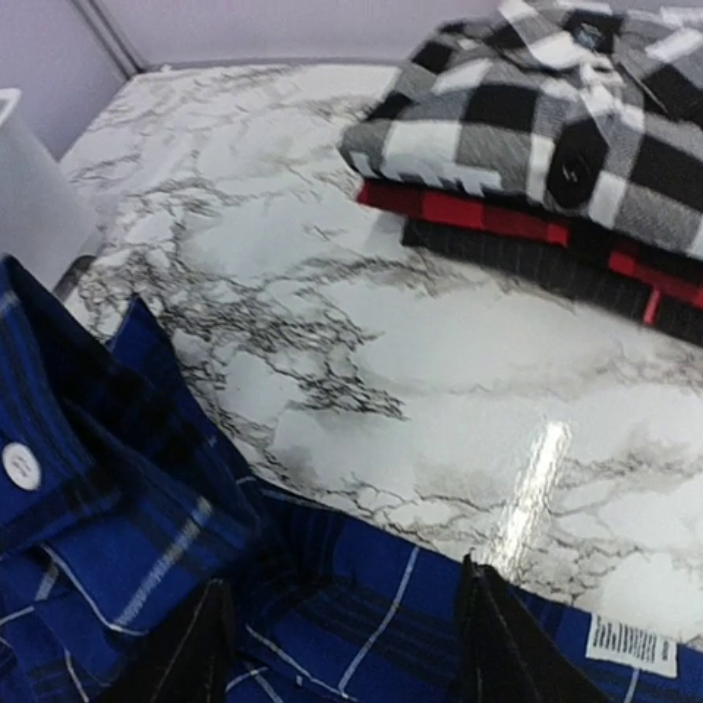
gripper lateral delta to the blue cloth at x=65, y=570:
Left 3in.
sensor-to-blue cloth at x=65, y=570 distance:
5in.
